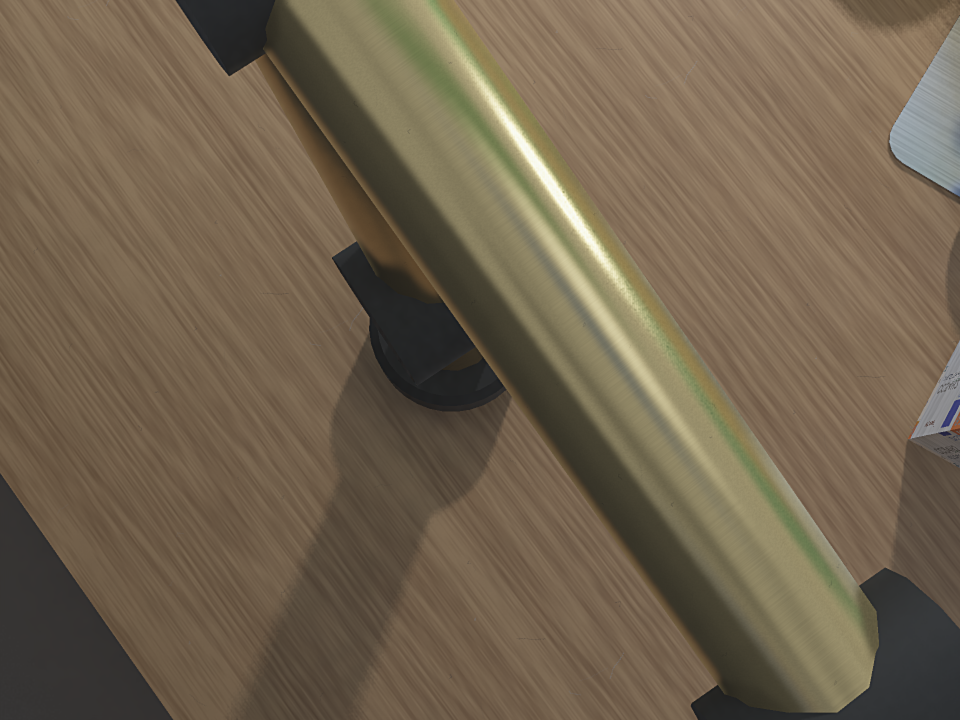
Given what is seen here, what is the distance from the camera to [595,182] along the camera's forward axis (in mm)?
593

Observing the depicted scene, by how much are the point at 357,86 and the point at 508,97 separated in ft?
0.109

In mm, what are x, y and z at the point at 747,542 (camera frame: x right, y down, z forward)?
(59, 40, 282)

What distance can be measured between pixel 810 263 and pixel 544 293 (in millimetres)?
345

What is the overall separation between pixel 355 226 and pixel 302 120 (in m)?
0.059

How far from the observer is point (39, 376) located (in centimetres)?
58.1

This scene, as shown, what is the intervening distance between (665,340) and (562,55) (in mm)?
348

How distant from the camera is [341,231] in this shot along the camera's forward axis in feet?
1.935

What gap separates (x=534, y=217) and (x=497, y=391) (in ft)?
0.919

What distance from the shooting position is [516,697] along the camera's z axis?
0.562 metres

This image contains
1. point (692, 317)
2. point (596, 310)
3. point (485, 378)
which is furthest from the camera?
point (692, 317)

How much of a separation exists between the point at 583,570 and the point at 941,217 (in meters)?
0.232

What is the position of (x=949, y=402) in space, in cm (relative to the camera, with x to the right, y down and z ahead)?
(20.1, 1.8, 54.6)

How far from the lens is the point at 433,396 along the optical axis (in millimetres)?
546

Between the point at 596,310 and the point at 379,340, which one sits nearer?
the point at 596,310

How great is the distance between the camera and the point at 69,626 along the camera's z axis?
52.1 centimetres

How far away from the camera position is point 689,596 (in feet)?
0.947

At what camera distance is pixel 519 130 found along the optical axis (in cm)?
27.6

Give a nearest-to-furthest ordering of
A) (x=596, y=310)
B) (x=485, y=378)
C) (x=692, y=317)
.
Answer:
(x=596, y=310) < (x=485, y=378) < (x=692, y=317)

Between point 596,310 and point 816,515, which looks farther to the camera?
point 816,515

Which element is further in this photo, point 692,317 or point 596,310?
point 692,317

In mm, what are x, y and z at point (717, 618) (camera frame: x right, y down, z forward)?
(53, 58, 287)

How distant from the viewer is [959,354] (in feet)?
1.873
